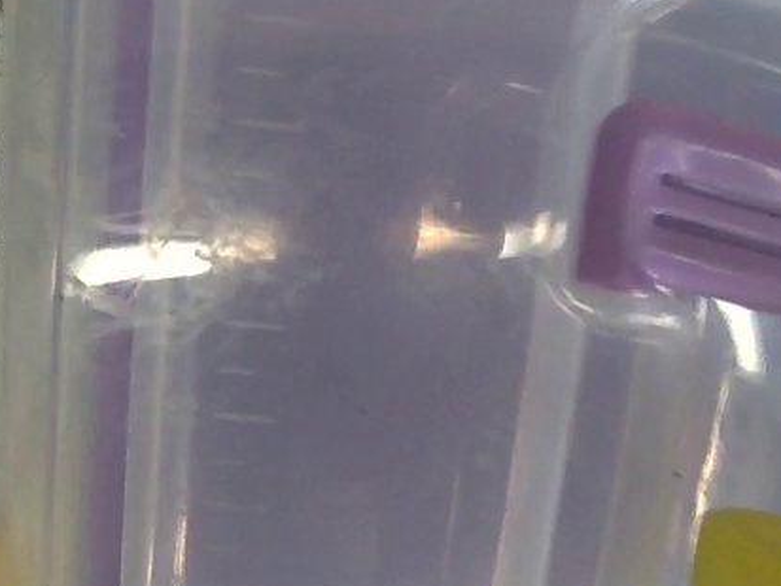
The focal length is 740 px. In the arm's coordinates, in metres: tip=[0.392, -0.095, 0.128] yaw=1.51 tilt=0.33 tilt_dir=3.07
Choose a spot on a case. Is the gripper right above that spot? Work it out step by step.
Case: at (375, 433)
Spot straight below the gripper: (338, 361)
Gap right in the picture ≈ 0.009 m
Gap up in the picture ≈ -0.020 m
Picture right, in the arm's axes = (cos(yaw), sin(yaw)) = (cos(1.51), sin(1.51)) = (0.061, 0.998)
Picture up, in the arm's axes = (-sin(yaw), cos(yaw)) = (-0.998, 0.061)
Move = gap right × picture right + gap up × picture up = 0.009 × (0.061, 0.998) + (-0.020) × (-0.998, 0.061) = (0.021, 0.008) m
Target = tip + move = (0.392, -0.095) + (0.021, 0.008) = (0.413, -0.087) m
Distance to move = √(0.021² + 0.008²) = 0.022 m
Lined up (within 0.02 m)? 0.022 ≥ 0.02, so no
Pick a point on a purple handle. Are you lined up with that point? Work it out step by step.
Purple handle: at (704, 206)
Spot straight below the gripper: (338, 361)
Gap right in the picture ≈ 0.094 m
Gap up in the picture ≈ 0.041 m
Picture right, in the arm's axes = (cos(yaw), sin(yaw)) = (cos(1.51), sin(1.51)) = (0.061, 0.998)
Picture up, in the arm's axes = (-sin(yaw), cos(yaw)) = (-0.998, 0.061)
Move = gap right × picture right + gap up × picture up = 0.094 × (0.061, 0.998) + 0.041 × (-0.998, 0.061) = (-0.035, 0.096) m
Target = tip + move = (0.392, -0.095) + (-0.035, 0.096) = (0.357, 0.001) m
Distance to move = √((-0.035)² + 0.096²) = 0.102 m
Lined up (within 0.02 m)? 0.102 ≥ 0.02, so no
